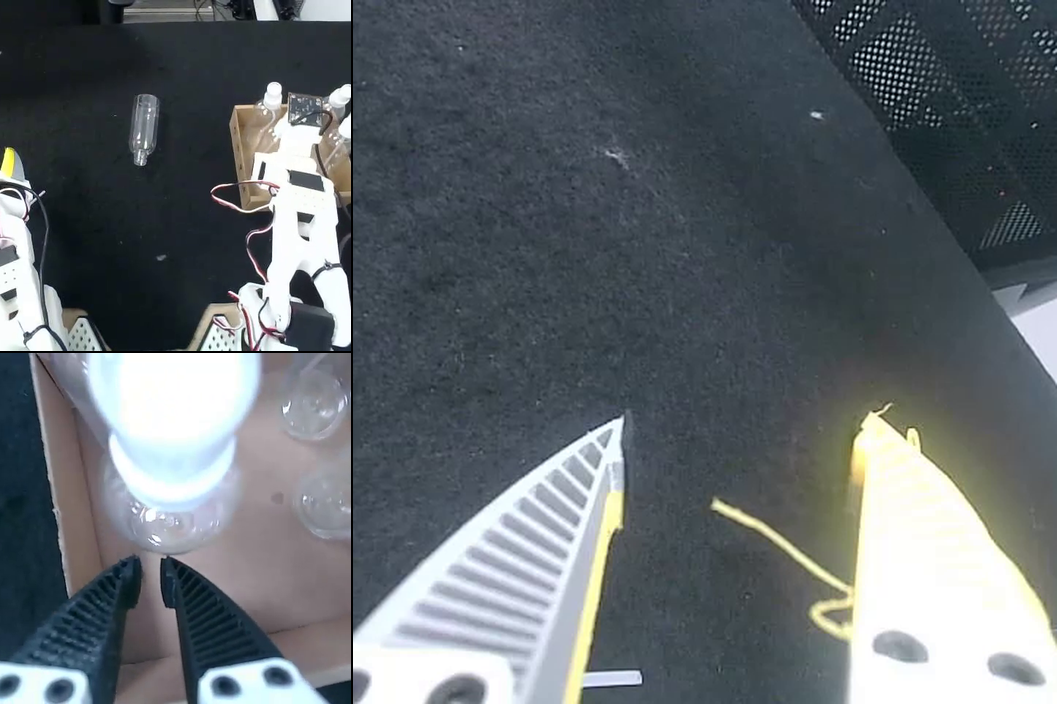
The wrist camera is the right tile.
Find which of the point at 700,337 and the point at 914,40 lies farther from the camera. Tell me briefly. The point at 914,40 is deeper.
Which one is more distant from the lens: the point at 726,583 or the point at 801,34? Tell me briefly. The more distant is the point at 801,34.
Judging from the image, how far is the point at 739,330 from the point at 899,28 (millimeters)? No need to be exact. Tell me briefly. It comes to 270 mm.
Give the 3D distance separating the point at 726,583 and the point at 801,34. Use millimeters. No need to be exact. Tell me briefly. Somewhere around 326 mm.
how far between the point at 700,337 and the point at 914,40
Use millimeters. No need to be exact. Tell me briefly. Straight line: 285 mm.
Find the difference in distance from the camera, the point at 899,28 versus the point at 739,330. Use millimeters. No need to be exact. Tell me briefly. About 154 mm further away.
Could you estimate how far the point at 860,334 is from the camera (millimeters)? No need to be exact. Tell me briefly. I'd say 309 mm.
